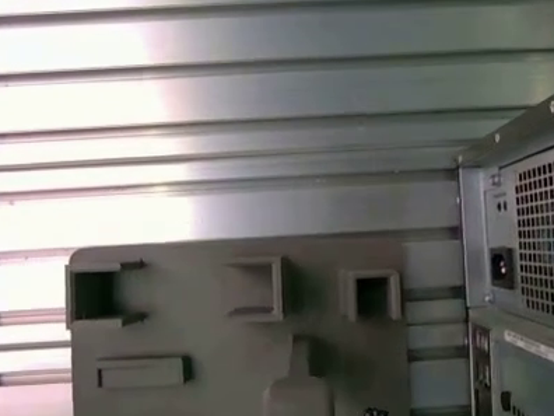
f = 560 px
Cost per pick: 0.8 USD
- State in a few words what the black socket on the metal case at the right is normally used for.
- Plugging in a power cord
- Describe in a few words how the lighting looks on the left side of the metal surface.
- Very bright, overexposed glare
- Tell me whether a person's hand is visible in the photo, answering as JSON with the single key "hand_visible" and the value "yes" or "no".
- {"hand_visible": "no"}
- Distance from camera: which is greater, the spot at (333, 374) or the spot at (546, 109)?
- the spot at (333, 374)
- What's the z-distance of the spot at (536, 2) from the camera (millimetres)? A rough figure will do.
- ~371 mm
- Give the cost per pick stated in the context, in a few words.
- 0.8 USD
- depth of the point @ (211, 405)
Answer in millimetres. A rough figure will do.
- ~357 mm
